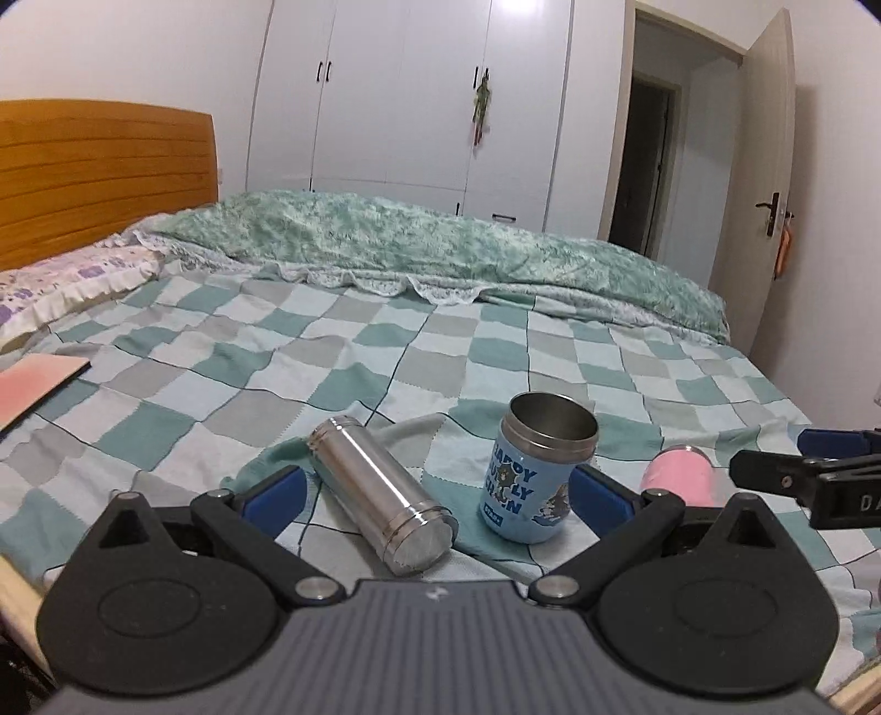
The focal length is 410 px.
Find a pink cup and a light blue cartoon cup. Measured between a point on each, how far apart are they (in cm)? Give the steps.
Pink cup: at (680, 476), depth ≈ 31.6 cm
Light blue cartoon cup: at (537, 476), depth ≈ 29.7 cm
Offset in the image plane ≈ 14.3 cm
Depth offset = 31.6 - 29.7 = 1.9 cm
Total distance = √(offset in the image plane² + depth offset²) = √(14.3² + 1.9²) = 14.4 cm
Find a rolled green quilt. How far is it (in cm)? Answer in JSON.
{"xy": [440, 250], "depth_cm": 104.4}
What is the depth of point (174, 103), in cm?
128.6
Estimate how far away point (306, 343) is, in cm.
65.3
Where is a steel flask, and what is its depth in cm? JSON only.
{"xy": [382, 495], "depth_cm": 30.3}
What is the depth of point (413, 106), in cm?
185.2
